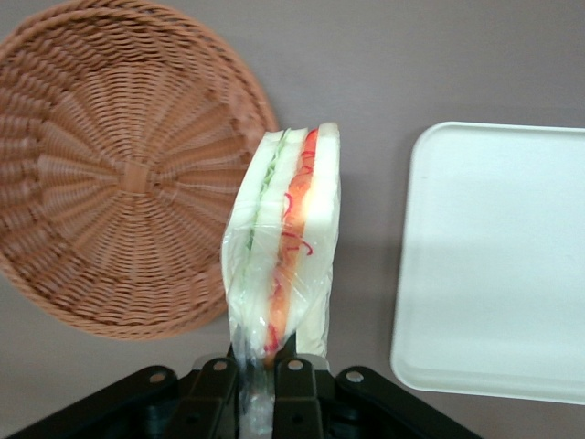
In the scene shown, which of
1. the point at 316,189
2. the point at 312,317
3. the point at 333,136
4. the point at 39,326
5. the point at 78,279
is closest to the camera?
the point at 312,317

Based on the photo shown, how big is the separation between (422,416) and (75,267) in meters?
0.37

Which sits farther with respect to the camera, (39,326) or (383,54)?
(39,326)

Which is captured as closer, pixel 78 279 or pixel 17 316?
pixel 78 279

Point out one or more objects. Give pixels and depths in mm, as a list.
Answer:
- sandwich [285, 246]: 156 mm

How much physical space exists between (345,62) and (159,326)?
0.977ft

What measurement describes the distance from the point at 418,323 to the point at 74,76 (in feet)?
1.35

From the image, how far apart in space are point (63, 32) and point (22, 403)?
0.40 metres

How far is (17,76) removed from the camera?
309 mm

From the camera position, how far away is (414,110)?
1.092ft

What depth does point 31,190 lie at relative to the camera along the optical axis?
1.149ft

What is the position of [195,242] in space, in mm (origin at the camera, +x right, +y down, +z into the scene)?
(-98, 18, 348)

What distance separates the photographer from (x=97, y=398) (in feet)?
0.33

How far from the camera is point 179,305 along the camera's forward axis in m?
0.33

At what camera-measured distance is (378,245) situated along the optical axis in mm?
353

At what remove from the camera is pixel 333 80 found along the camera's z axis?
13.15 inches

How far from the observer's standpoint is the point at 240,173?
0.33 meters

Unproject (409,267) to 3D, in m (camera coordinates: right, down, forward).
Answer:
(0.113, 0.043, 0.352)
